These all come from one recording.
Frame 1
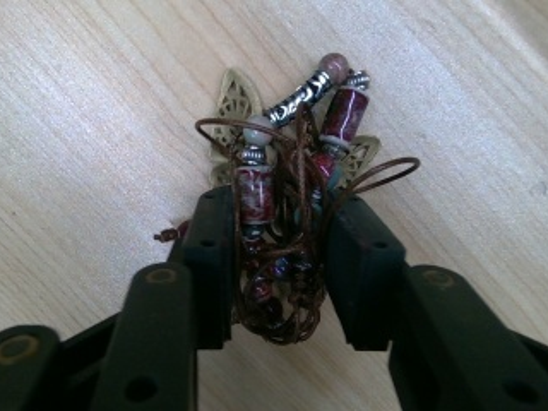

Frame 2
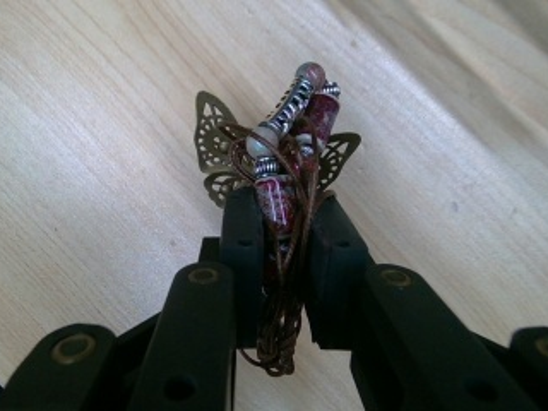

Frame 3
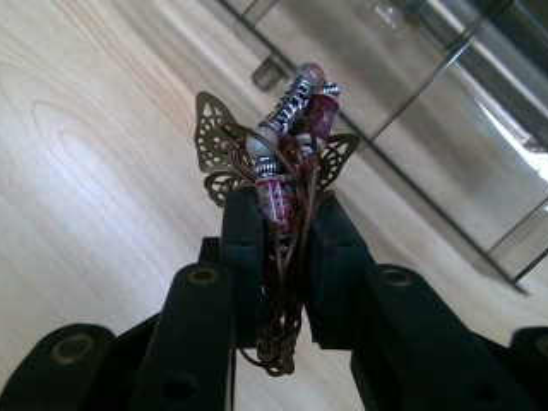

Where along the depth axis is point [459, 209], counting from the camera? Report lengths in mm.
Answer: 200 mm
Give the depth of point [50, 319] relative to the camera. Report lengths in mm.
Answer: 187 mm
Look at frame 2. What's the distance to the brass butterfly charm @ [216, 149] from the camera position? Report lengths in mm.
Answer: 120 mm
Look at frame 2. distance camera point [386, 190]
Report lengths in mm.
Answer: 145 mm
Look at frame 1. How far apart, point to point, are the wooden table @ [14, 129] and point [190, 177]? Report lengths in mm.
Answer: 53 mm
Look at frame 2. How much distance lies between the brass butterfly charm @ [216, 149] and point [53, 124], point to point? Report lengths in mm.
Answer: 70 mm
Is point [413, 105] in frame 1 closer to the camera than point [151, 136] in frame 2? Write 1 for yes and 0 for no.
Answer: 1
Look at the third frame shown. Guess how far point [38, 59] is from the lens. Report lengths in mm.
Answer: 187 mm
